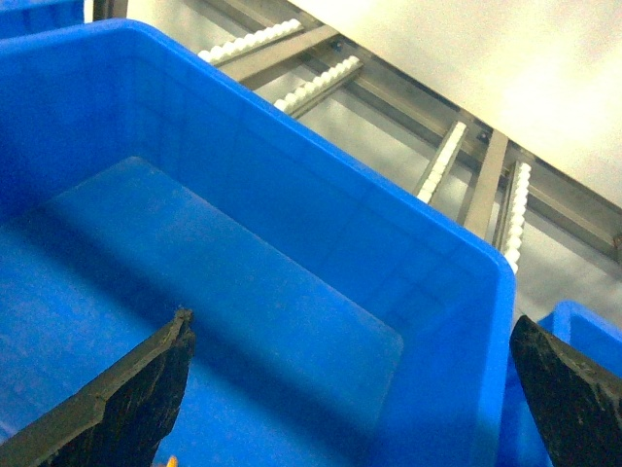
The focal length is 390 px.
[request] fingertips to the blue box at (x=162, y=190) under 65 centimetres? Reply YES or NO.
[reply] YES.
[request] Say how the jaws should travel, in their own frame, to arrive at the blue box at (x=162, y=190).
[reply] Left by 19.3 centimetres; down by 10.3 centimetres; forward by 34.1 centimetres.
